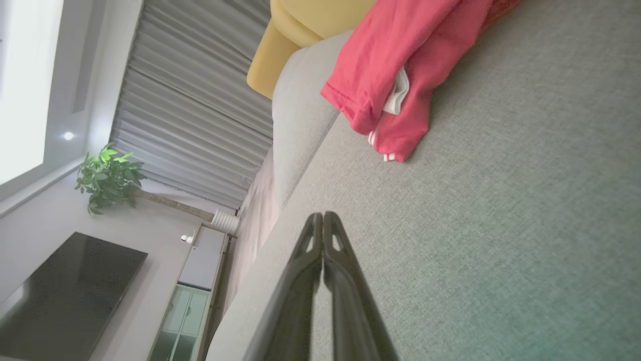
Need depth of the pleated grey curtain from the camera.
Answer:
3.46 m.
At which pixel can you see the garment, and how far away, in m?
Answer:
395,74, 0.19 m
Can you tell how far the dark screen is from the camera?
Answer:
1.92 m.
